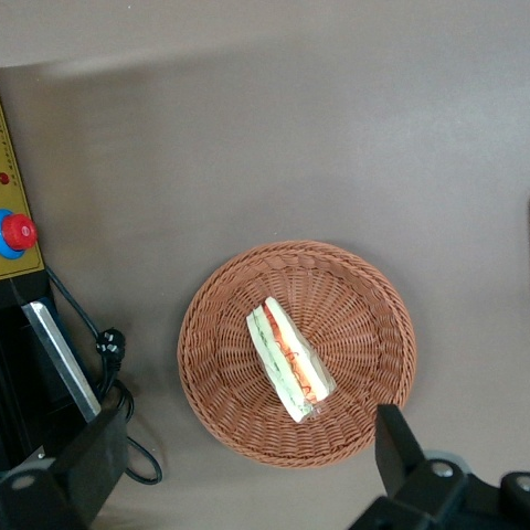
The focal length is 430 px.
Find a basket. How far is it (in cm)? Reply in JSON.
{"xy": [215, 331], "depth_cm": 56.3}
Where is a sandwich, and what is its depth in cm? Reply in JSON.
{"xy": [287, 359], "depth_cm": 49.0}
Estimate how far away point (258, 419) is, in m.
0.578
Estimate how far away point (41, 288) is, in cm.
54.1
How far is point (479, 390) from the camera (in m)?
0.590
